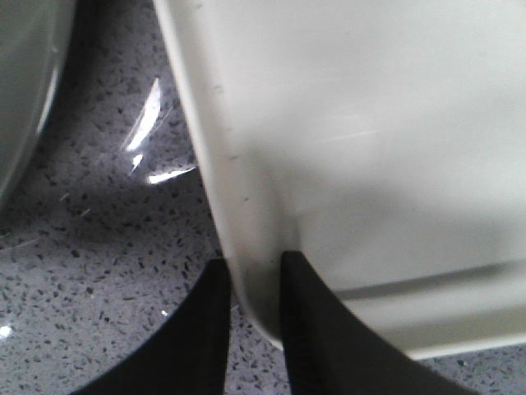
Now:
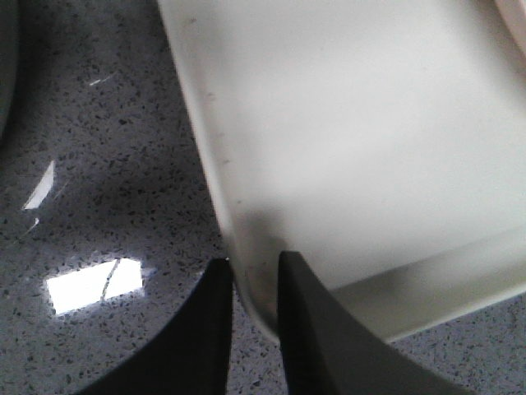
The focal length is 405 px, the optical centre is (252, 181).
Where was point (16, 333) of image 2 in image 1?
[102, 346]
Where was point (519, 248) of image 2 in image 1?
out of view
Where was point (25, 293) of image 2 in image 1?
[113, 298]
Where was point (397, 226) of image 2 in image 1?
out of view
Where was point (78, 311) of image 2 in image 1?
hidden
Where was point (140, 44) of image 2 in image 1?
out of view
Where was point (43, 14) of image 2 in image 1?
out of view
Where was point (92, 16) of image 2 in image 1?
out of view
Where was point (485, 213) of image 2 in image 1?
out of view
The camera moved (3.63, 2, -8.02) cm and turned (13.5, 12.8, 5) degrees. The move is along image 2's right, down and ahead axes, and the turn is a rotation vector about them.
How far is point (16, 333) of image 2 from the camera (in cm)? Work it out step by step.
Same point in image 1: (102, 346)
Lens distortion: small
Without the rotation = (102, 346) rotated by (-13.5, -12.8, -5) degrees = (-22, 526)
Disparity in y = 526 - 333 = 193 px
Pixels from centre = 526 - 181 = 345 px
Depth = (focal length * move down - pixels from centre * move ahead) / disparity = (405 * 2 - 345 * (-8.02)) / 193 = (810 - (-2766.9)) / 193 = 3576.9 / 193 = 18.5 cm
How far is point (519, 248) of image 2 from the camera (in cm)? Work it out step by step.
Same point in image 1: out of view, so can't triangulate
Estimated depth ~ 13.8 cm
